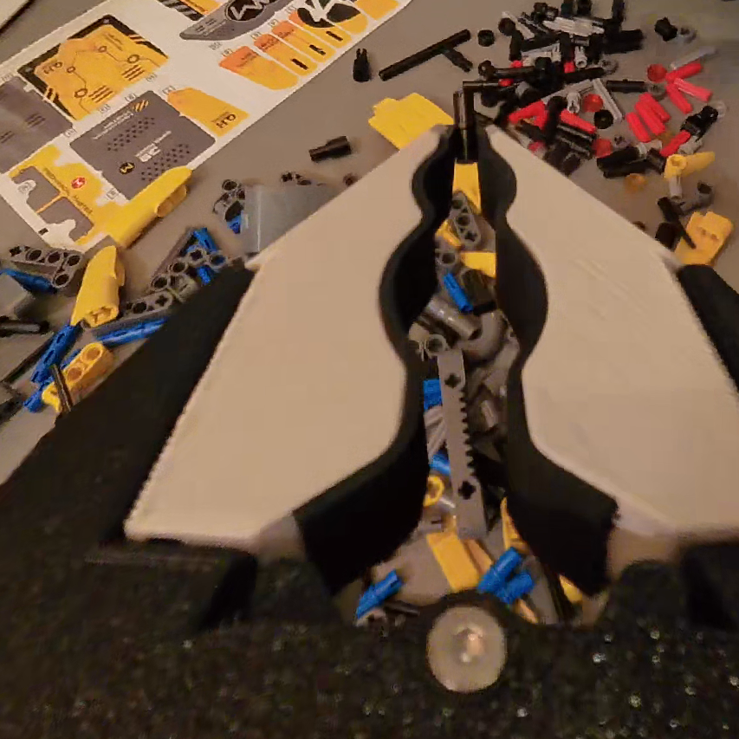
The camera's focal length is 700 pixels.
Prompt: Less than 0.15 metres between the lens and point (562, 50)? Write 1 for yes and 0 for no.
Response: 0

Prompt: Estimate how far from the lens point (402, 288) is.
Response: 9.6 centimetres.

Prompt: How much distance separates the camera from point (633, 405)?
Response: 7.5 centimetres.

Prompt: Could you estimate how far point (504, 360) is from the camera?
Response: 23.2 centimetres.

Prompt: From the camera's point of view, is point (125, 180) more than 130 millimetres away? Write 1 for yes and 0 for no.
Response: 1

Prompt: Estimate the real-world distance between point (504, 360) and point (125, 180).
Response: 17.4 centimetres.

